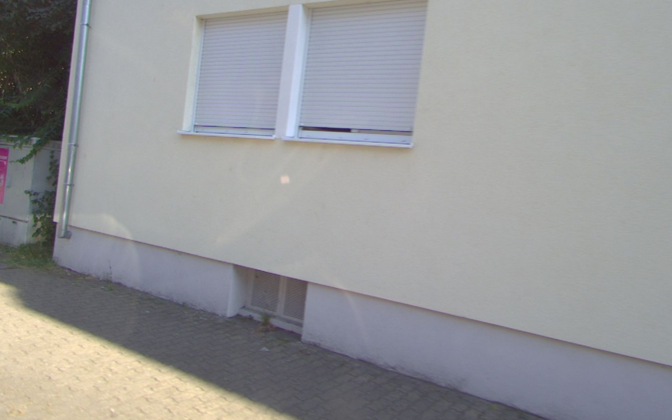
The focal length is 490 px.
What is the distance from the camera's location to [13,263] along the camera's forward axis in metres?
6.98

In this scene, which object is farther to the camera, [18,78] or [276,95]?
[18,78]

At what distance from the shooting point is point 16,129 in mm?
8642

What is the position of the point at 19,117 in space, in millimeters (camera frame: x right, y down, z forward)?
(-5944, -1681, 9961)

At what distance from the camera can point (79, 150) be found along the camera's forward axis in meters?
6.82

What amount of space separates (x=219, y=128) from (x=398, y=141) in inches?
86.6

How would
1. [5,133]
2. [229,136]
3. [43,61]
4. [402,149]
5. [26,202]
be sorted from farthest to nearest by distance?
[43,61]
[5,133]
[26,202]
[229,136]
[402,149]

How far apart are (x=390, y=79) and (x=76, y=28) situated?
4919 mm

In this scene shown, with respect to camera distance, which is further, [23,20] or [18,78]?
[18,78]

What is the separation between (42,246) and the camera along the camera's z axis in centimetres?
724

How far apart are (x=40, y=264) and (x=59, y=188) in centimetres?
138

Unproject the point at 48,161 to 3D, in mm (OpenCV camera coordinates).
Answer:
(-4303, -701, 7914)

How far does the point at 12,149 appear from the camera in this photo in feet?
26.2

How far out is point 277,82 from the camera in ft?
16.7

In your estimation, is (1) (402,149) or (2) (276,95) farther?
(2) (276,95)

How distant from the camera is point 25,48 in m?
8.80

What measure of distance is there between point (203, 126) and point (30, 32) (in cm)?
417

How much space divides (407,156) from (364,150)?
17.4 inches

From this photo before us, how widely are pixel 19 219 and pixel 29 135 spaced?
1.44 metres

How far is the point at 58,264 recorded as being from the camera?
701 cm

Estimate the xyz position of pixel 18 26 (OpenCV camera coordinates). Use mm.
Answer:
(-5181, -2907, 8672)

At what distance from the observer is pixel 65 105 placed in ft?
27.6

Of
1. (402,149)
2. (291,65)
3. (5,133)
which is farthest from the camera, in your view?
(5,133)
